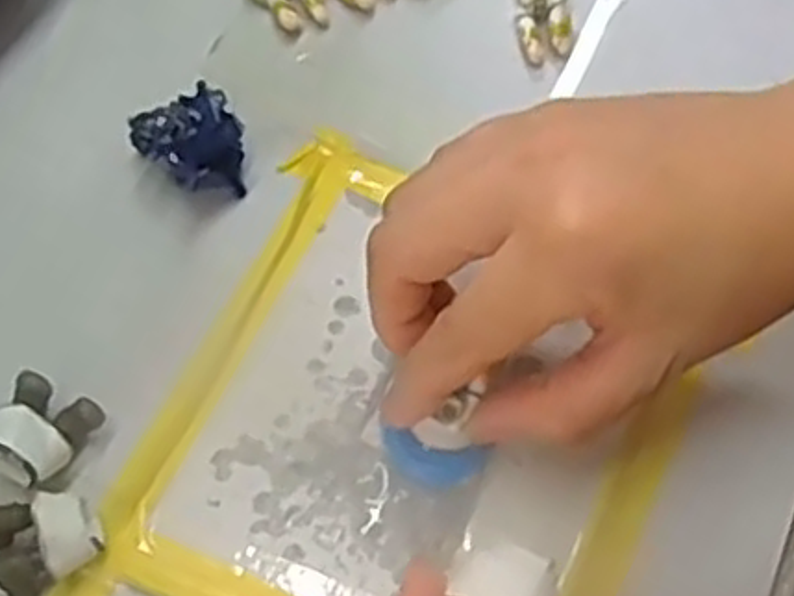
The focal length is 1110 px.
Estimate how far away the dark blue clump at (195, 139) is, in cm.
34.2
